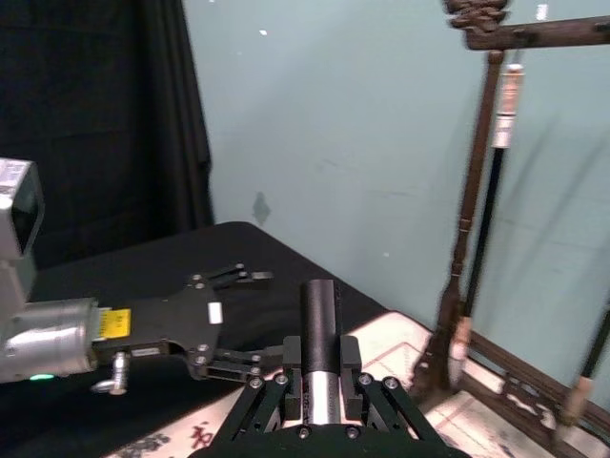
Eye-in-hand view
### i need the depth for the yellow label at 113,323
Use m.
0.282 metres

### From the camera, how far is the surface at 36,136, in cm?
70.7 centimetres

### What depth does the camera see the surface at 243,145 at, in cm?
73.2 centimetres

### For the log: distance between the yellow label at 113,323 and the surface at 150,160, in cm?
65.2 centimetres

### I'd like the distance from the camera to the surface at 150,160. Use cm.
85.7 centimetres

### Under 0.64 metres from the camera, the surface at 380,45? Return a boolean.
true

